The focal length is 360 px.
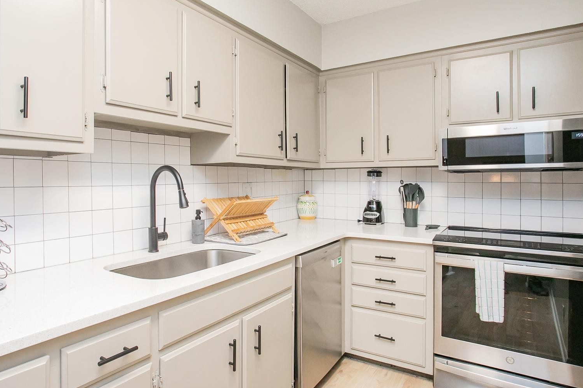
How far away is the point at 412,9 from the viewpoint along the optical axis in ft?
9.08

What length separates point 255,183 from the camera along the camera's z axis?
2758 mm

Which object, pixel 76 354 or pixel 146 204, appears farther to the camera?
pixel 146 204

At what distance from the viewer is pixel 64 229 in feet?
4.90

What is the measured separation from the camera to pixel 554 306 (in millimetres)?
2139

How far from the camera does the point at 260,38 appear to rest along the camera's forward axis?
2313mm

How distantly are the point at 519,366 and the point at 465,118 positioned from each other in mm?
1544

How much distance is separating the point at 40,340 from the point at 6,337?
0.07 m

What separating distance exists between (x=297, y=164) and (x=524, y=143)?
1438 mm

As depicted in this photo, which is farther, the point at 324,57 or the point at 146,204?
the point at 324,57

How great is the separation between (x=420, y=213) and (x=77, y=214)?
8.16 feet

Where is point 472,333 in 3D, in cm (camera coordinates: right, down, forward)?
(107, 83, 232)

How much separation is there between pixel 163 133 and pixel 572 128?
2.35 metres

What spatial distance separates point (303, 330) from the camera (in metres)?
2.05

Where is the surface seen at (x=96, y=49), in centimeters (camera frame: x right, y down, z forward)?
(-75, -56, 131)

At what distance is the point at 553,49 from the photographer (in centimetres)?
241

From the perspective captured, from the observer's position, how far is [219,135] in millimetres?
2047

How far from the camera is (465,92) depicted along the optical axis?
2.62m

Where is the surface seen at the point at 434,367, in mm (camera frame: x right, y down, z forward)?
(880, 1084, 2416)

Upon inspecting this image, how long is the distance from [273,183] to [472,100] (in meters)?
1.54

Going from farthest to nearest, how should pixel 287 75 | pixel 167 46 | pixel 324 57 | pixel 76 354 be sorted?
pixel 324 57, pixel 287 75, pixel 167 46, pixel 76 354

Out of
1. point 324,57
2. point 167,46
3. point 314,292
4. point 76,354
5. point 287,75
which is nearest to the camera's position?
point 76,354
